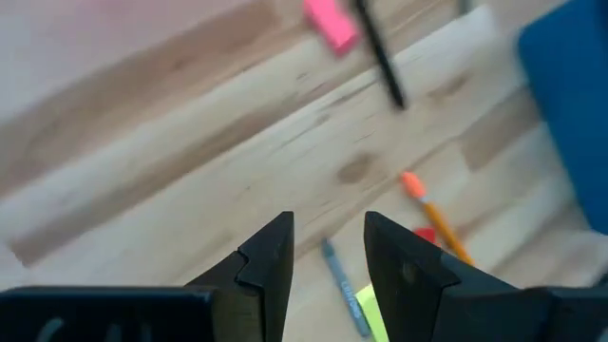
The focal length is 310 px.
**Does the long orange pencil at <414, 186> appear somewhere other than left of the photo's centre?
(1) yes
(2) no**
1

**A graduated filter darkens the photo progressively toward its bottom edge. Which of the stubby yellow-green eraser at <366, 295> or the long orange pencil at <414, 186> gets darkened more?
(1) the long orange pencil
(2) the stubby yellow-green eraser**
2

